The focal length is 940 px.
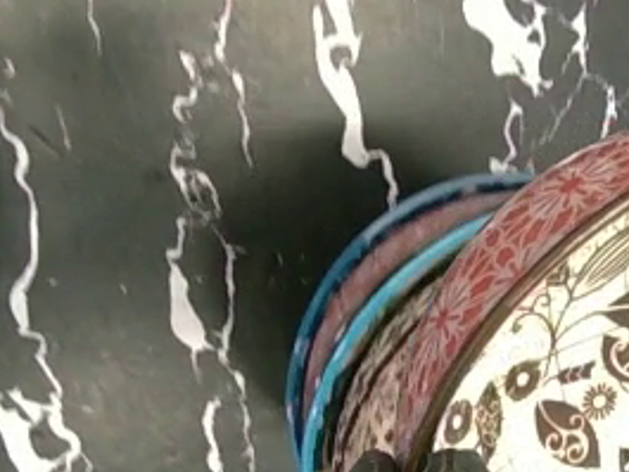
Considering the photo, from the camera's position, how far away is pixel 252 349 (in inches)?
11.39

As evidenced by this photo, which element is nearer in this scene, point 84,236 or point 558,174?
point 558,174

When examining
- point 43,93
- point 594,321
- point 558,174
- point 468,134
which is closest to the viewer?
point 558,174

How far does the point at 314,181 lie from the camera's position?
284mm

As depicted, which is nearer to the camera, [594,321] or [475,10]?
[594,321]

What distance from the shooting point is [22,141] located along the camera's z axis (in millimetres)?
268

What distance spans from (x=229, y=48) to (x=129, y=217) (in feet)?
0.178

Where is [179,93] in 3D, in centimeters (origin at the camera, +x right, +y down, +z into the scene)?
(-3.6, -3.8, 27.3)

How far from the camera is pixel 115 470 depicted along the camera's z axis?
28.7 cm

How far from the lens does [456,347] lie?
123 mm

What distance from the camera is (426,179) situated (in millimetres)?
290

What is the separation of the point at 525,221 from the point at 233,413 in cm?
18.2

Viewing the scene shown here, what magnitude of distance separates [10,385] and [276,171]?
0.097 meters

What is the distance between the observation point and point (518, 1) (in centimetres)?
28.6

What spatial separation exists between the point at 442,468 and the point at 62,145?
0.574ft

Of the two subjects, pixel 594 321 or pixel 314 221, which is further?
pixel 314 221

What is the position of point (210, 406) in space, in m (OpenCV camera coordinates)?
(-0.031, 0.052, 0.290)

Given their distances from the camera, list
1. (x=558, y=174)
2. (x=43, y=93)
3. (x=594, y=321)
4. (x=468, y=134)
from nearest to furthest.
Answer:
(x=558, y=174) → (x=594, y=321) → (x=43, y=93) → (x=468, y=134)

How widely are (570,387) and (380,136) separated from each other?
12.2cm

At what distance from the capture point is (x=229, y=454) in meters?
0.293

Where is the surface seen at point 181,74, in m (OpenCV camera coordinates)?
(-0.035, -0.043, 0.272)

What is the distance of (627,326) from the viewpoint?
0.182 m

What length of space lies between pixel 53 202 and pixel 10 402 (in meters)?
0.059
